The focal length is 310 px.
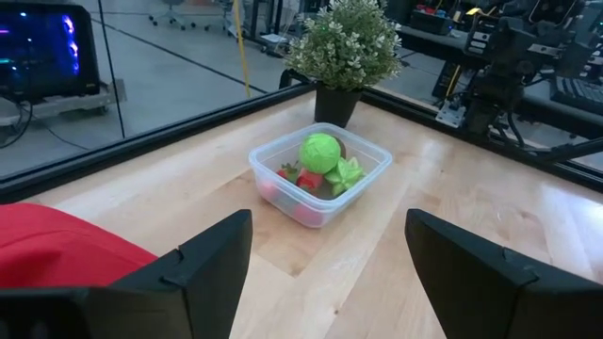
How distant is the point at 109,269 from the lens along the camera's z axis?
208 mm

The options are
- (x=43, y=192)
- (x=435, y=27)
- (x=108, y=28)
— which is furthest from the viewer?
(x=108, y=28)

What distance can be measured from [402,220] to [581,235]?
27.9 centimetres

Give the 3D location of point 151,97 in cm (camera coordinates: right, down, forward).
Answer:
(-115.8, -57.0, 229.9)

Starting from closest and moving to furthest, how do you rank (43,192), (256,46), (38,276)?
1. (38,276)
2. (43,192)
3. (256,46)

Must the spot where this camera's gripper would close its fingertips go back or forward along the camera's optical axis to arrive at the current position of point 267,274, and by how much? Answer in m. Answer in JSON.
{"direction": "forward", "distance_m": 0.163}

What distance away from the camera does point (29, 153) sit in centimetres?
149.4

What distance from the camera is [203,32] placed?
4.209 m

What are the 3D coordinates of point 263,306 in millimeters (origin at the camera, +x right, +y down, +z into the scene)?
(-33, 109, 247)

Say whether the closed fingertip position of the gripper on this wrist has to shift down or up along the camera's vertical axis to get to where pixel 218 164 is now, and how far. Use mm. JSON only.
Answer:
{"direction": "up", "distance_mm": 30}

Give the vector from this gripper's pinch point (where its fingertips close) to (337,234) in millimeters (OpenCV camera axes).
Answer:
(27, 49, 224)

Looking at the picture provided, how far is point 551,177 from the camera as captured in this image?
58.0cm

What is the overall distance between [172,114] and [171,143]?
193.3cm

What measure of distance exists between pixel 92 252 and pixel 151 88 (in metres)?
2.568

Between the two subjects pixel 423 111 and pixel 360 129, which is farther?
pixel 423 111

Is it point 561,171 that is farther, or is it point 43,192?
point 561,171

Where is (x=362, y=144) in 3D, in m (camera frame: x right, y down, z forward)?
(0.079, -0.038, 0.417)

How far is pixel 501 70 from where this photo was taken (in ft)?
1.858

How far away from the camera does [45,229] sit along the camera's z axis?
20.6 cm

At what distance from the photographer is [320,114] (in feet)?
1.842

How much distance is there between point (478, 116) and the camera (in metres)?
0.634

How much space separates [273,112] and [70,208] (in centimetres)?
36.2

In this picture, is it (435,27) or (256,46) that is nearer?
(435,27)

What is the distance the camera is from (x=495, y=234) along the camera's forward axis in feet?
1.277

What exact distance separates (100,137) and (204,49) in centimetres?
222.9

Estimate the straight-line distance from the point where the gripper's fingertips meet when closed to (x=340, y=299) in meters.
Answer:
0.183

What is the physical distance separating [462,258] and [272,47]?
4.090 metres
